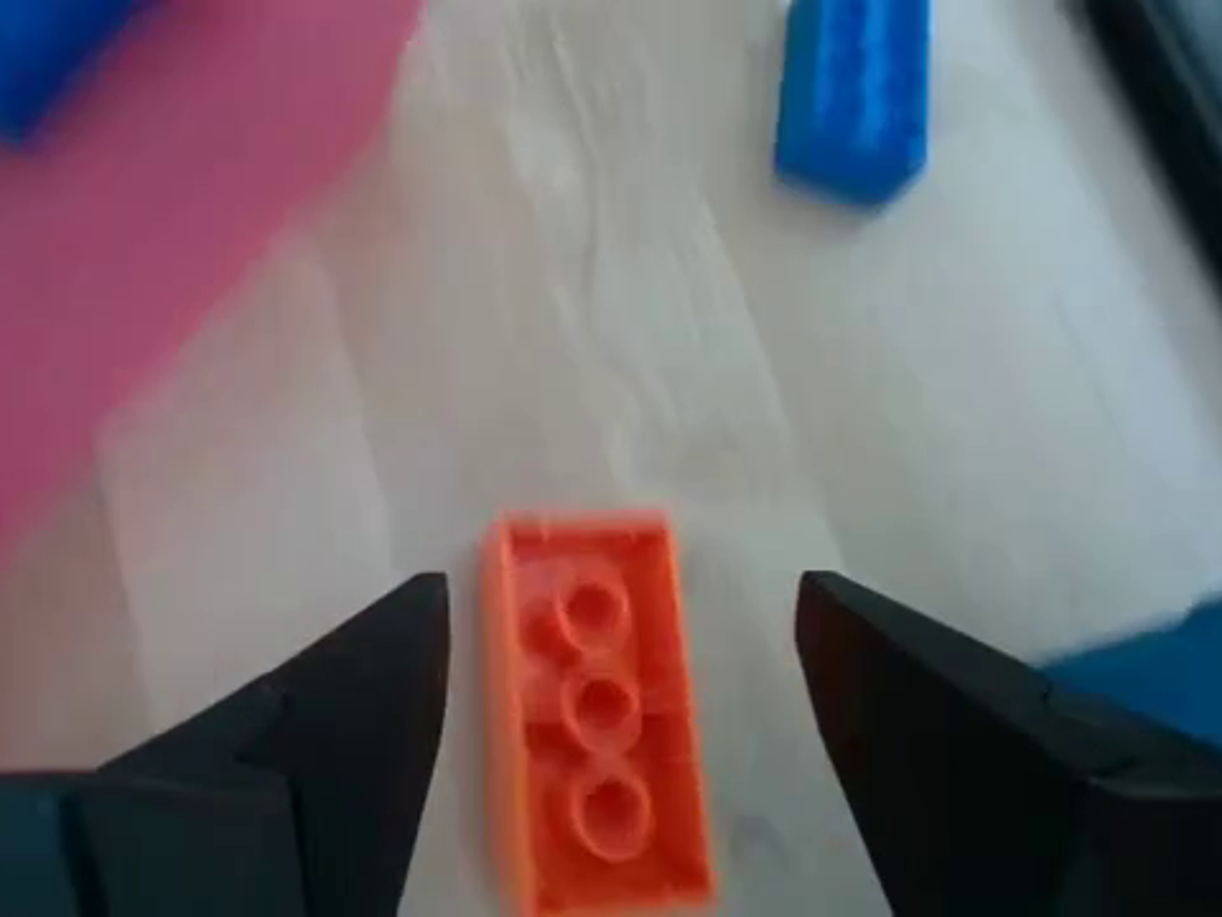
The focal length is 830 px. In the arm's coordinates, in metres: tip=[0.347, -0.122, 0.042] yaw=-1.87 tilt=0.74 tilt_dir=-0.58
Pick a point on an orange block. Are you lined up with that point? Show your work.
Orange block: pixel (599, 719)
Going straight down, the gripper lands at: (556, 638)
Error right in the picture ~ 0.008 m
Error up in the picture ~ -0.012 m
Picture right, in the arm's axes = (cos(yaw), sin(yaw)) = (cos(-1.87), sin(-1.87)) = (-0.295, -0.956)
Picture up, in the arm's axes = (-sin(yaw), cos(yaw)) = (0.956, -0.295)
Move = error right * picture right + error up * picture up = 0.008 * (-0.295, -0.956) + (-0.012) * (0.956, -0.295) = (-0.014, -0.004) m
Target = tip + move = (0.347, -0.122) + (-0.014, -0.004) = (0.333, -0.126) m
Length of the move = sqrt((-0.014)**2 + (-0.004)**2) = 0.015 m
Lined up (within 0.02 m)? 0.015 < 0.02, so yes
